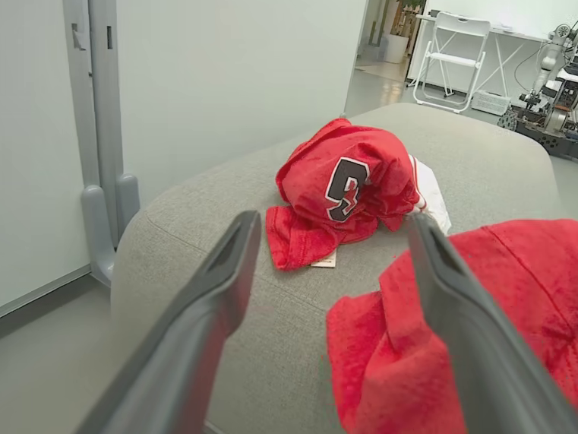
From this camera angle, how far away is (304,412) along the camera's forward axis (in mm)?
340

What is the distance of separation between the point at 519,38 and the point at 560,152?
1.054m

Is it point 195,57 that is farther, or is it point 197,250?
point 195,57

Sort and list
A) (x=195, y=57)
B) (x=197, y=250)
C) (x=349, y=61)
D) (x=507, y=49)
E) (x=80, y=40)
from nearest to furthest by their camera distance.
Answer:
(x=197, y=250) → (x=80, y=40) → (x=195, y=57) → (x=349, y=61) → (x=507, y=49)

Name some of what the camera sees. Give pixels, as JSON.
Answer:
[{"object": "white folding chair", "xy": [450, 55]}]

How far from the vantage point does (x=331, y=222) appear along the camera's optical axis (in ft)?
1.228

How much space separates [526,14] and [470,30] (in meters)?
0.540

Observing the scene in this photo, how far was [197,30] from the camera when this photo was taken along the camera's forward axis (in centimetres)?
67.9

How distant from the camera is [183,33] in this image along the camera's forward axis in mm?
658

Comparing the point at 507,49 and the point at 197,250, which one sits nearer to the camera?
the point at 197,250

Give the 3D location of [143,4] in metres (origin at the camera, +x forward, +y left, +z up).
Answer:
(0.576, 0.224, 0.329)

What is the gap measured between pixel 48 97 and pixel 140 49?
0.163m

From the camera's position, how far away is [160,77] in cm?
66.0

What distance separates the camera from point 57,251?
635 mm

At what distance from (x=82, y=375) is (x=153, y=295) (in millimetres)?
274

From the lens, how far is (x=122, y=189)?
67.9cm

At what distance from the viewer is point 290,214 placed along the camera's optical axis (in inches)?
15.50

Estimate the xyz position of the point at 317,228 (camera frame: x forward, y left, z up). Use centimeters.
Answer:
(38.2, -3.0, -1.2)
